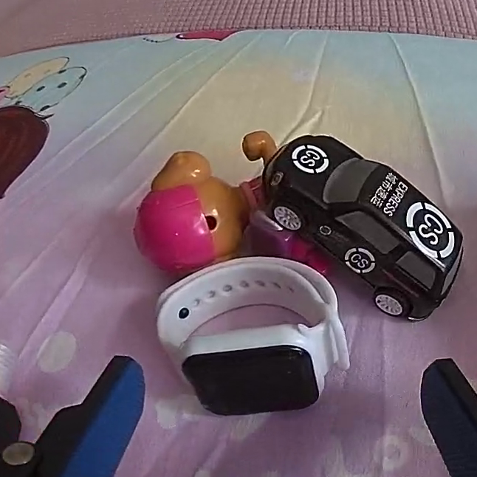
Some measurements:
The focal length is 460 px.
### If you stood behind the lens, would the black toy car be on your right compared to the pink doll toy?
yes

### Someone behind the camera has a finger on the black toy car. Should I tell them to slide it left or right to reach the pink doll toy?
left

